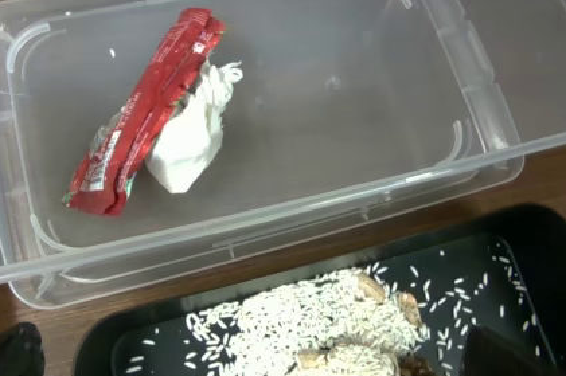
Is the red wrapper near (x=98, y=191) on the gripper's right or left side?
(A) left (B) right
A
How far forward until the jaws are level with the red wrapper?
(A) 62 mm (B) 219 mm (C) 116 mm (D) 411 mm
C
How distant is the black tray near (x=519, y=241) from the gripper fingertips?
(A) 144 mm (B) 233 mm (C) 377 mm
B
